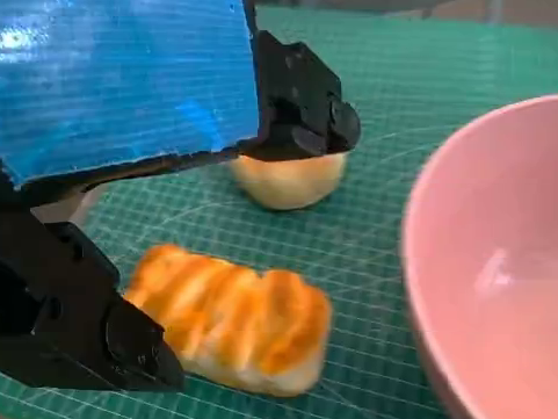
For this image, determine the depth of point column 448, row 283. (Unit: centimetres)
23.2 centimeters
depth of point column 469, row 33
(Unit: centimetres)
42.3 centimeters
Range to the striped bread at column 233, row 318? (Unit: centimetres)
21.9 centimeters
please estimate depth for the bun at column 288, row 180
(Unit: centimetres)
28.1 centimeters
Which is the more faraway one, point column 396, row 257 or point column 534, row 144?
Point column 396, row 257
